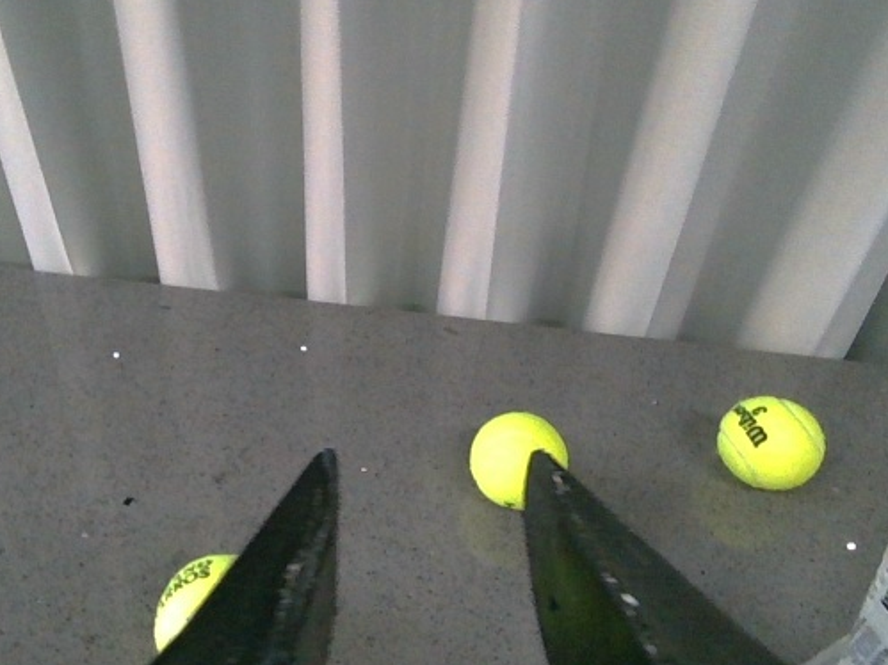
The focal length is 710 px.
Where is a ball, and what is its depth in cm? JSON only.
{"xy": [771, 440], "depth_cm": 49.3}
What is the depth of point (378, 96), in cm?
59.1
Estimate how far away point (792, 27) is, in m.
0.526
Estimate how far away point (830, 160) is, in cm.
57.8
